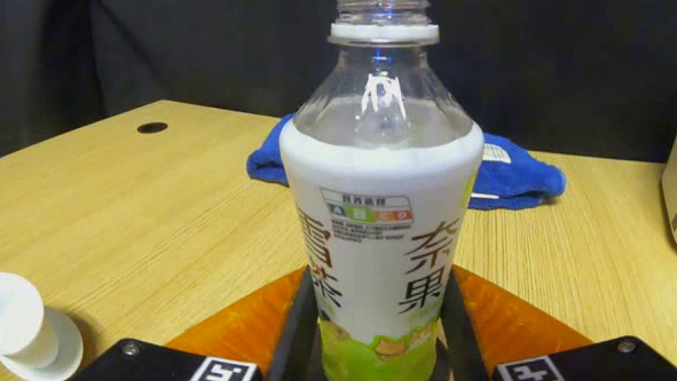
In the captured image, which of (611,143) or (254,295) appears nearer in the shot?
(254,295)

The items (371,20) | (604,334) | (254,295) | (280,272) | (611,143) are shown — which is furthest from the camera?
(611,143)

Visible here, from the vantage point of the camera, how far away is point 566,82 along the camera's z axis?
15.16 inches

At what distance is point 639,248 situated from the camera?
26.5 cm

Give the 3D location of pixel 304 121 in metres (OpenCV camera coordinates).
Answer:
(-0.009, -0.021, 0.097)

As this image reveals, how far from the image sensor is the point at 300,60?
0.539 metres

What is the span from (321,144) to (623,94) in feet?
1.544

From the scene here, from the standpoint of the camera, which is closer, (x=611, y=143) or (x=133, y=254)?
(x=133, y=254)

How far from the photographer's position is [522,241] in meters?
0.308

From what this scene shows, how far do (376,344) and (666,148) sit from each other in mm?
528

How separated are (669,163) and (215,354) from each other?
20.01 inches

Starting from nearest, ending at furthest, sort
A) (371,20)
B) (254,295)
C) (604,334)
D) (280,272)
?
(371,20), (254,295), (604,334), (280,272)

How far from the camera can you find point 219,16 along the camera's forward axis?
1.811 feet

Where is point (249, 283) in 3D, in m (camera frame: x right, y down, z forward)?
(-0.070, 0.085, 0.278)

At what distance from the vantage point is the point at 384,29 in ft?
0.275

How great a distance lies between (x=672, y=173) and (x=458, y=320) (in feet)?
1.304

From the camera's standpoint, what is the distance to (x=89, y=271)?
26.8cm

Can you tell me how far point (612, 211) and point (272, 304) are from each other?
378 millimetres

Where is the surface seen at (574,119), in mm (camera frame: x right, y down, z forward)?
(316, -94, 411)

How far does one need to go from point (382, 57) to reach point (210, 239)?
289mm

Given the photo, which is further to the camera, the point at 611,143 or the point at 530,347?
the point at 611,143

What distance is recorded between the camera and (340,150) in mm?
87

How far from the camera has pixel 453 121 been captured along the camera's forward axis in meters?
0.093
